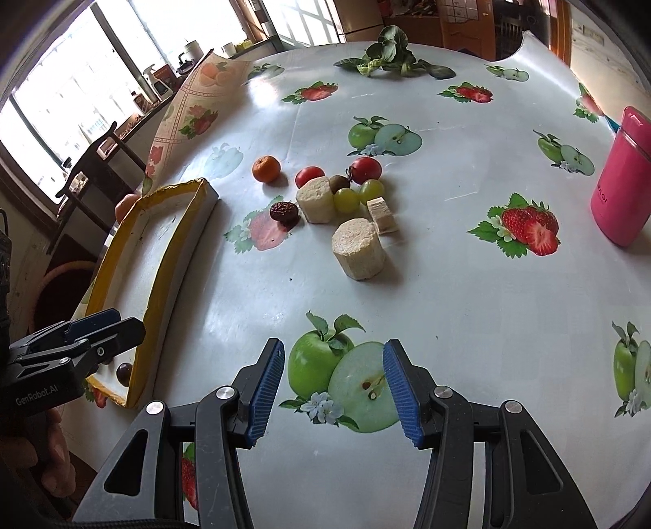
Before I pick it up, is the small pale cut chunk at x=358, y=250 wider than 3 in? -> no
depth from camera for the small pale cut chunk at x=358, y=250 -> 173 mm
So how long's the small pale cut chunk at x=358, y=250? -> 47 mm
